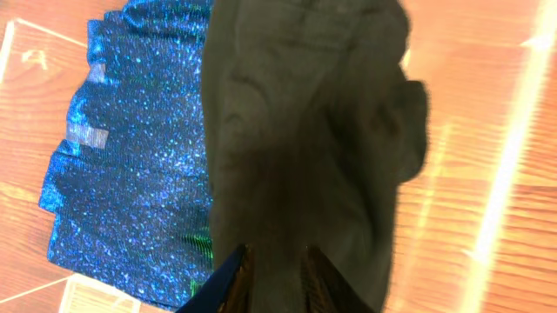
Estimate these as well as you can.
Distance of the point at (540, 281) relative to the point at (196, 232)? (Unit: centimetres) About 26.9 cm, straight-line.
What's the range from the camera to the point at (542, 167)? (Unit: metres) The depth is 0.223 m.
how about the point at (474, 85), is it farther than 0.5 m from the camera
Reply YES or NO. NO.
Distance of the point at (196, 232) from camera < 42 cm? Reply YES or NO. YES.
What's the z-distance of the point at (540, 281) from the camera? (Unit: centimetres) 22.2 cm or so.
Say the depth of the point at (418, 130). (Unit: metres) 0.202 m or so.
